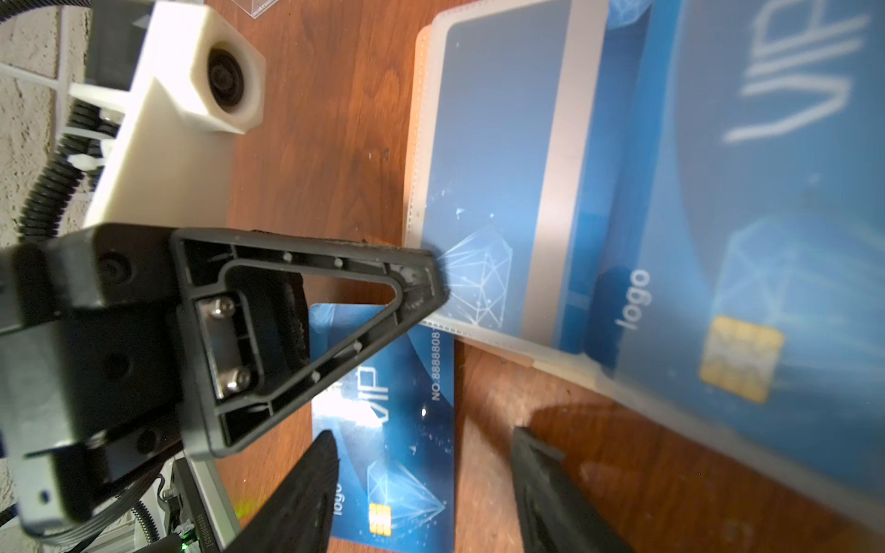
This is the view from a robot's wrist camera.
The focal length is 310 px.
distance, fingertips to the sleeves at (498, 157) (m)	0.084
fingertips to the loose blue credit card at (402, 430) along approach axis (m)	0.014
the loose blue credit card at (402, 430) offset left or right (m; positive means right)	-0.010
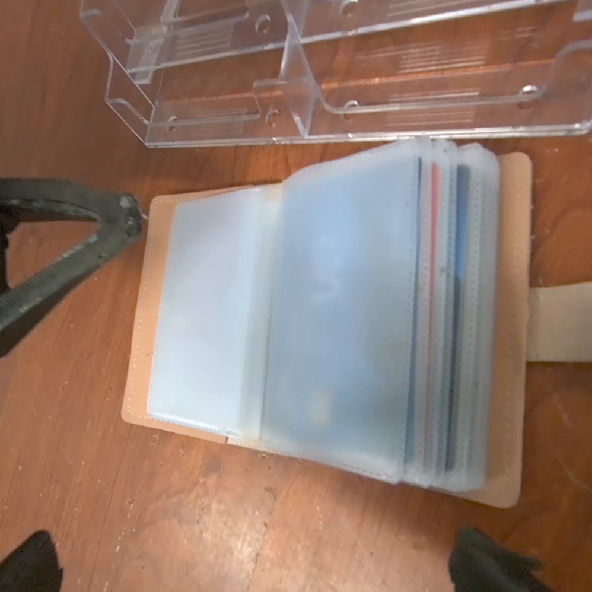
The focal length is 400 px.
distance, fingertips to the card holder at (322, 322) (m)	0.066
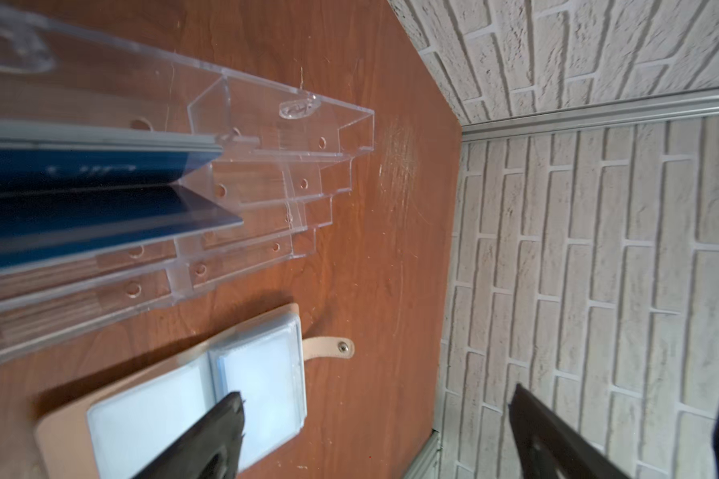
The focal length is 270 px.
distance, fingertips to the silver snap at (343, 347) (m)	0.194
